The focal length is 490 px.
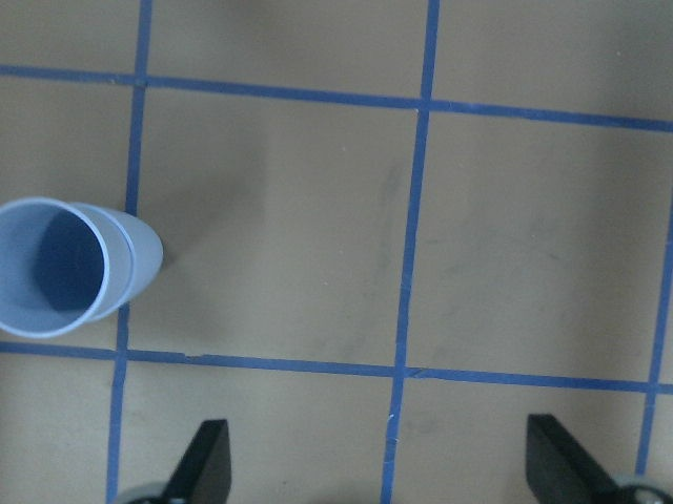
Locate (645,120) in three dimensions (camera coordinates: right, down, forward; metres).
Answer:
(0.269, -0.116, 0.428)

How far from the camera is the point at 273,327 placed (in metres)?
0.43

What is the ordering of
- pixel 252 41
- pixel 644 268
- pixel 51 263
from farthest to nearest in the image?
pixel 644 268 → pixel 252 41 → pixel 51 263

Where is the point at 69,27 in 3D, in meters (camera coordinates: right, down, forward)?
(-0.222, -0.186, 0.402)

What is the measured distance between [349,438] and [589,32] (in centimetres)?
41.4

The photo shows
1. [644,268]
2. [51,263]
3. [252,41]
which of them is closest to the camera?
[51,263]

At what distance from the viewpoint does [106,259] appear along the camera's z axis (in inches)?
11.33

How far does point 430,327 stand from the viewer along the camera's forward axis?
435mm

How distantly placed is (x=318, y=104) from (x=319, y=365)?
227mm

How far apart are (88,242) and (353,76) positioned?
0.26 m

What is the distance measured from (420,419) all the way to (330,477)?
9.6cm

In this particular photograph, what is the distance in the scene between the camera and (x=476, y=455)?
1.466 ft

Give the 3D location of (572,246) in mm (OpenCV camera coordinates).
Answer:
(208, -5, 434)

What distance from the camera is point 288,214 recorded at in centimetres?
42.2

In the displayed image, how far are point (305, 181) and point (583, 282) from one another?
0.863ft

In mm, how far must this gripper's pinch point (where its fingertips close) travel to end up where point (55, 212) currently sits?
271

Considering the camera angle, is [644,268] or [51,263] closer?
[51,263]

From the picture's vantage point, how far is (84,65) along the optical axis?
1.329 feet

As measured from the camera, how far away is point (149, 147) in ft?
1.35

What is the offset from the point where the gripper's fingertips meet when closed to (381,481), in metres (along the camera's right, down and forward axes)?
(0.027, 0.152, 0.285)

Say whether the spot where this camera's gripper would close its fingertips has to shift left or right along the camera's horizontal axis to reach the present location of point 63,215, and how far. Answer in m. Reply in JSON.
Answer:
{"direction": "left", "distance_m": 0.203}

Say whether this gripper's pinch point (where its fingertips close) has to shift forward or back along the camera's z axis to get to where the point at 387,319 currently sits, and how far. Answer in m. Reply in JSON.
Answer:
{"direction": "forward", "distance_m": 0.273}

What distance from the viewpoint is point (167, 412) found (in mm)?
432

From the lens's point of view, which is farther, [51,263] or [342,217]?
[342,217]

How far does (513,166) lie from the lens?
1.399ft

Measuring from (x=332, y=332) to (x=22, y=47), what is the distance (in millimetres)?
353

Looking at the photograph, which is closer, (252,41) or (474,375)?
(252,41)
